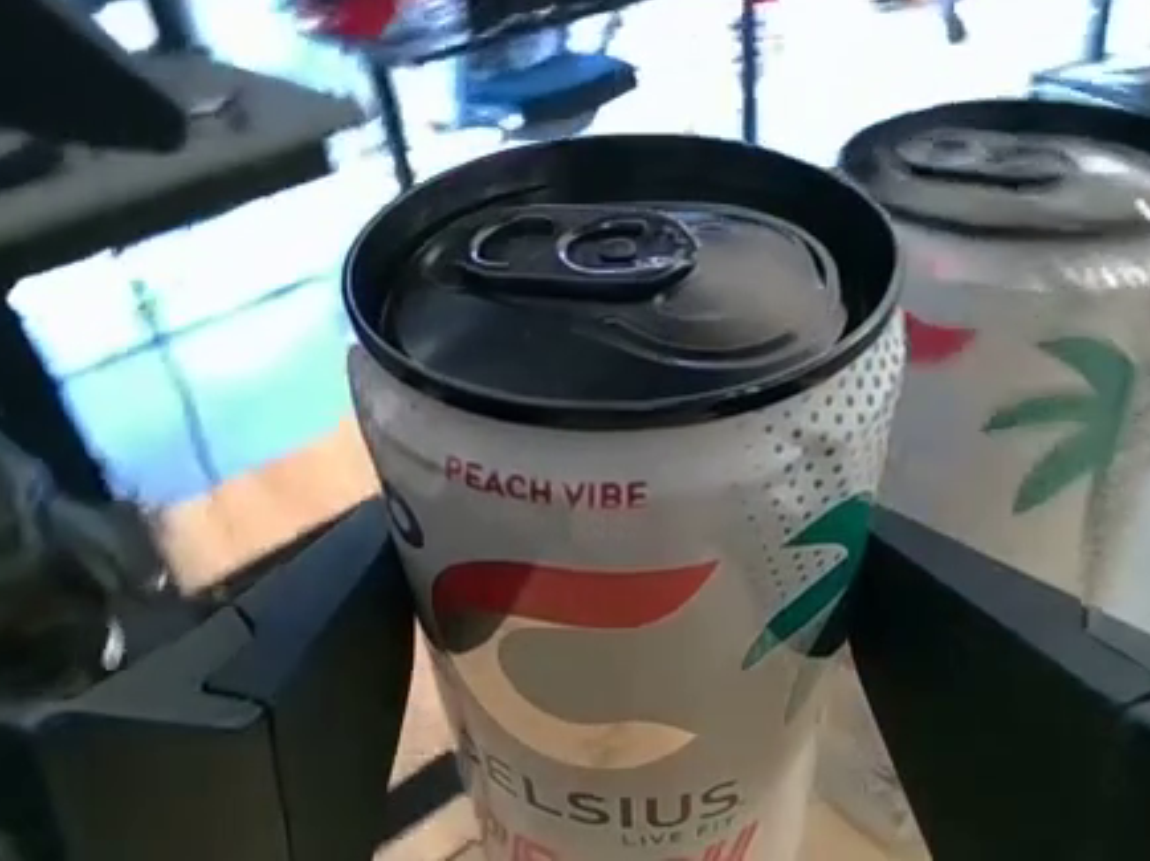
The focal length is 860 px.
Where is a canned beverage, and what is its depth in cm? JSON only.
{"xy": [624, 290], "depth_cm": 7.8}
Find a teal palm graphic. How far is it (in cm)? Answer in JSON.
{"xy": [1090, 409], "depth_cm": 12.0}
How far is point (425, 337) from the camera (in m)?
0.078
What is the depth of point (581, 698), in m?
0.080
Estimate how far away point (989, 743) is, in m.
0.075
